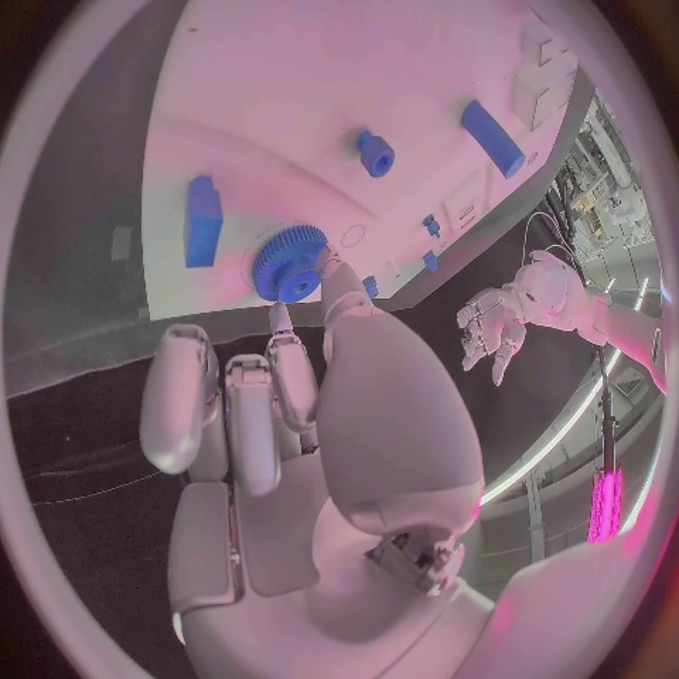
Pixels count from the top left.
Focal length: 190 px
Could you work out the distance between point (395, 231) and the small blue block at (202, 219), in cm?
17.6 cm.
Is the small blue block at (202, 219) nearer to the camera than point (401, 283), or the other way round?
The small blue block at (202, 219).
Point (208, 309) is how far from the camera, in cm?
13.0 cm.
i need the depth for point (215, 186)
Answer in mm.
65 mm.
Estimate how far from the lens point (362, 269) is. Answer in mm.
220 mm.
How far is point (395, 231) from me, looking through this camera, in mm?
179 mm.
